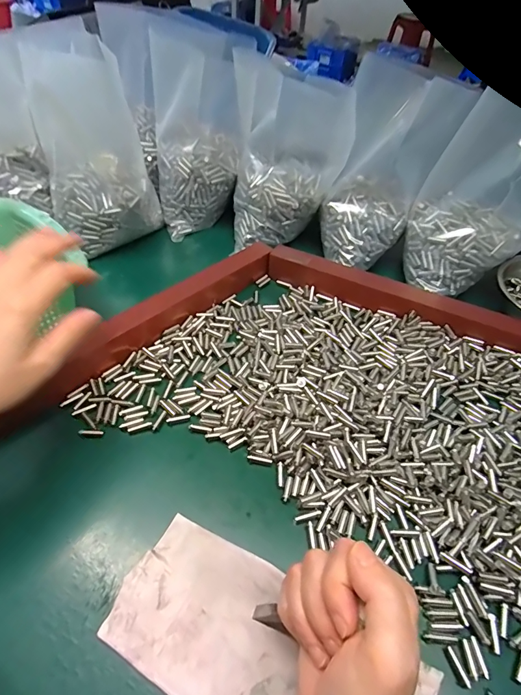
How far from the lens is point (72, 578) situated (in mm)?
265

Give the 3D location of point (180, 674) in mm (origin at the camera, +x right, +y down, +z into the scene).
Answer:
(-48, 196, 232)

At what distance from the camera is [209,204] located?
53.9 centimetres

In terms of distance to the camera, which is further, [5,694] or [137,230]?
[137,230]

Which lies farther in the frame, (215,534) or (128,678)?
(215,534)

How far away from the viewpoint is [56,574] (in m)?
0.267

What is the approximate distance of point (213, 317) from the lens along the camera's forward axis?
43.4 centimetres

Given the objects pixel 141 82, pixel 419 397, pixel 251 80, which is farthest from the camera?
pixel 141 82

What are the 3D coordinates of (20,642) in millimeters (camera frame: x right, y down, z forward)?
(-149, 183, 241)

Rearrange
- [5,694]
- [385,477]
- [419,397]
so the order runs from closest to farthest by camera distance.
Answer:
1. [5,694]
2. [385,477]
3. [419,397]

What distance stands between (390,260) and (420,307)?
5.68 inches

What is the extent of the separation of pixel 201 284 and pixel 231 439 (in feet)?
0.598

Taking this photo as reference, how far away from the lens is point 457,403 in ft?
1.233

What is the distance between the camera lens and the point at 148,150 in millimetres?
550

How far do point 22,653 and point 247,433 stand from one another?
20.0 centimetres

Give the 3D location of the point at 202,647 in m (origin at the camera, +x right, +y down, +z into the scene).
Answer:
(-0.036, 0.187, 0.242)

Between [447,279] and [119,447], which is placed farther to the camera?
[447,279]

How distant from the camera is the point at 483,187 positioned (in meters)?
0.415

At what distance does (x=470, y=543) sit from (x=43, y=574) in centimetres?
30.2

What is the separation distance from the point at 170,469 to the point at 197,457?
0.078 feet

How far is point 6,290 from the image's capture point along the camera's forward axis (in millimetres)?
243

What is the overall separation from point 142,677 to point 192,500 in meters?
0.108

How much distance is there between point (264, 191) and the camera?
49.1cm
